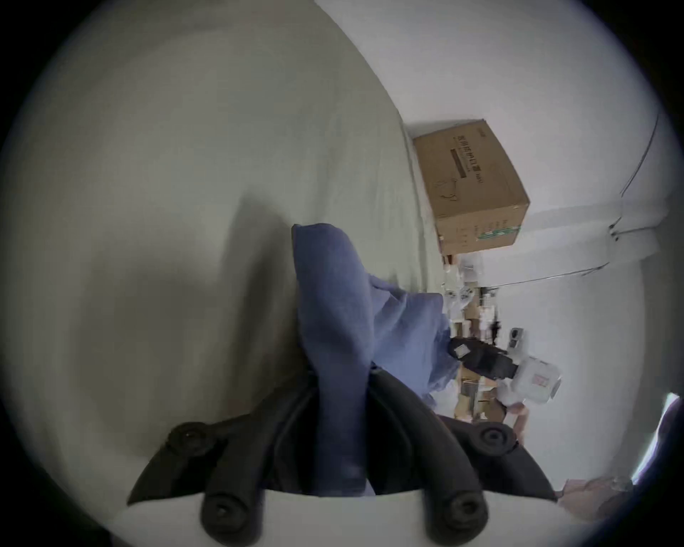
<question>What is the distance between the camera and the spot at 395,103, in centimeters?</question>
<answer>about 78.7 cm</answer>
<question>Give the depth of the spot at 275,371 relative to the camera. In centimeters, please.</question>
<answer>about 8.5 cm</answer>
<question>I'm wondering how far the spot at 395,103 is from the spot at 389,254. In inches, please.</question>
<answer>about 41.4 in</answer>
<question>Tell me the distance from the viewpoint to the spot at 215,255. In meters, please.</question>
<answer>about 0.070 m</answer>
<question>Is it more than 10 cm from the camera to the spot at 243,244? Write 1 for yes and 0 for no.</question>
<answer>0</answer>
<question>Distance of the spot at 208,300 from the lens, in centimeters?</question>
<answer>about 6.5 cm</answer>
